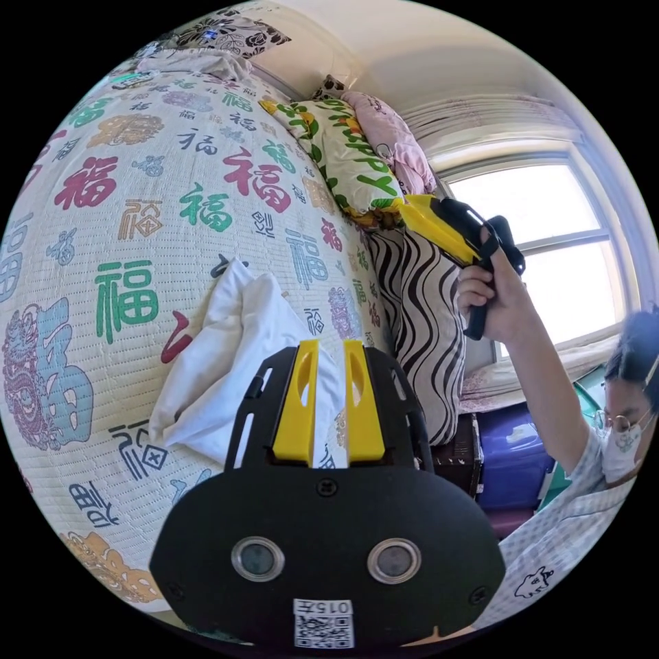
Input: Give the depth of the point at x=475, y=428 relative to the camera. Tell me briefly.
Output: Estimated at 71.2 centimeters.
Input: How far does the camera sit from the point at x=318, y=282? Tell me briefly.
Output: The point at x=318, y=282 sits about 52.0 centimeters away.
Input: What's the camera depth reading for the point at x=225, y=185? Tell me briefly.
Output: The depth is 30.3 centimeters.
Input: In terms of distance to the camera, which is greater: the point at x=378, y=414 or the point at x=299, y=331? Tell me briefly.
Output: The point at x=299, y=331, by depth.
